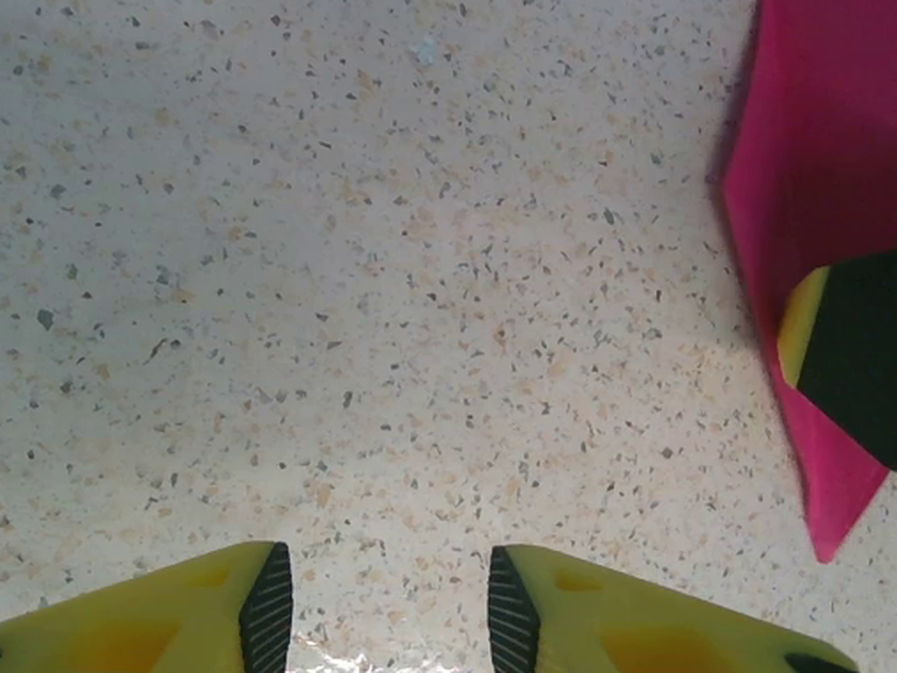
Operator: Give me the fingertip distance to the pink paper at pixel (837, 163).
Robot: 228 millimetres
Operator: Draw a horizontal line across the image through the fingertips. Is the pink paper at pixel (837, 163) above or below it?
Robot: above
